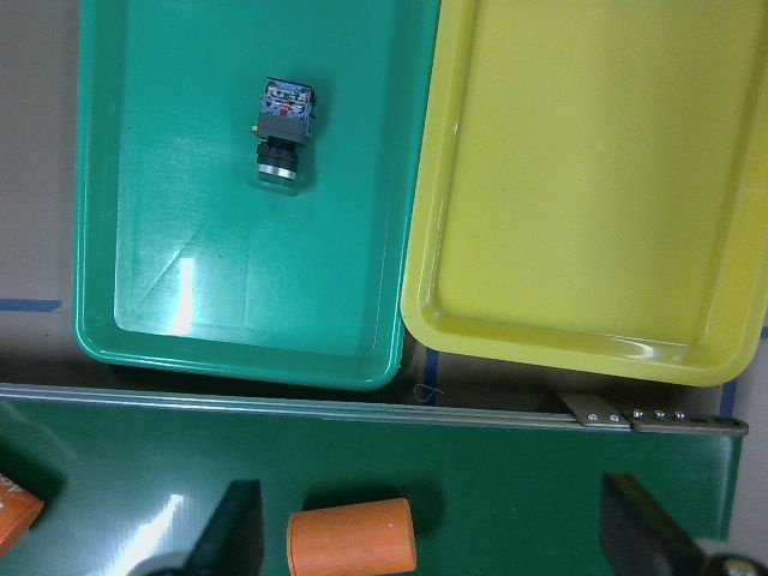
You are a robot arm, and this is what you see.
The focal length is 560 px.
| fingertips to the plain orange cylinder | Left: 35 millimetres, down: 124 millimetres, forward: 193 millimetres. |
